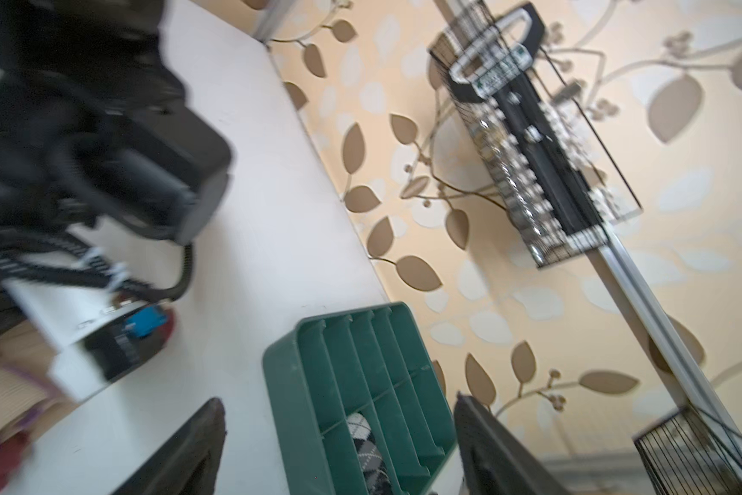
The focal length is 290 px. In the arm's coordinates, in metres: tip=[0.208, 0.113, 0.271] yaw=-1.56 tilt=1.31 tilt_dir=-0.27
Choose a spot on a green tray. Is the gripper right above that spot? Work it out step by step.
Green tray: at (289, 401)
Going straight down, the gripper lands at: (102, 481)
Error right in the picture ≈ 0.142 m
Error up in the picture ≈ 0.073 m
Picture right, in the arm's axes = (cos(yaw), sin(yaw)) = (cos(-1.56), sin(-1.56)) = (0.011, -1.000)
Picture up, in the arm's axes = (-sin(yaw), cos(yaw)) = (1.000, 0.011)
Move = error right · picture right + error up · picture up = 0.142 · (0.011, -1.000) + 0.073 · (1.000, 0.011) = (0.075, -0.141) m
Target = tip + move = (0.208, 0.113) + (0.075, -0.141) = (0.283, -0.028) m
Length of the move = √(0.075² + (-0.141)²) = 0.160 m
Lined up (within 0.02 m)? 0.160 ≥ 0.02, so no
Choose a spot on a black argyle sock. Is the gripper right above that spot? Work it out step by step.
Black argyle sock: at (369, 454)
Going straight down, the gripper lands at: (102, 481)
Error right in the picture ≈ 0.252 m
Error up in the picture ≈ 0.032 m
Picture right, in the arm's axes = (cos(yaw), sin(yaw)) = (cos(-1.56), sin(-1.56)) = (0.011, -1.000)
Picture up, in the arm's axes = (-sin(yaw), cos(yaw)) = (1.000, 0.011)
Move = error right · picture right + error up · picture up = 0.252 · (0.011, -1.000) + 0.032 · (1.000, 0.011) = (0.035, -0.252) m
Target = tip + move = (0.208, 0.113) + (0.035, -0.252) = (0.243, -0.139) m
Length of the move = √(0.035² + (-0.252)²) = 0.254 m
Lined up (within 0.02 m)? 0.254 ≥ 0.02, so no
